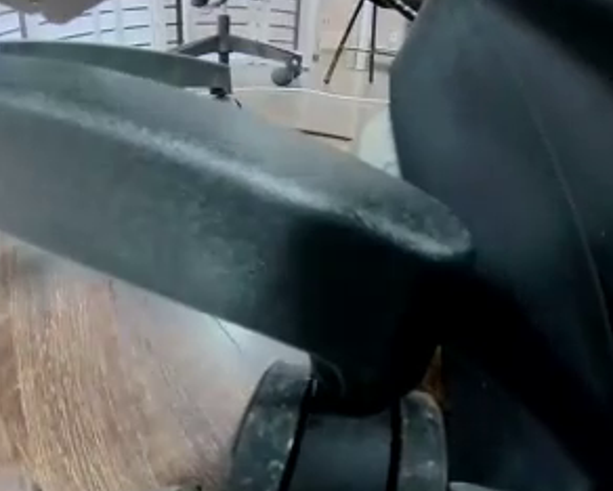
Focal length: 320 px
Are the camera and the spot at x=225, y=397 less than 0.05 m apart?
no
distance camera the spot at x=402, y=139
0.161 m
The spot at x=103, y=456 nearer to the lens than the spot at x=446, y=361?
yes
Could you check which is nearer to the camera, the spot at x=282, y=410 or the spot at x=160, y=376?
the spot at x=282, y=410
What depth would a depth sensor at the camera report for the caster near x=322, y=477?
0.067 m
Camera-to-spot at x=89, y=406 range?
0.104 m
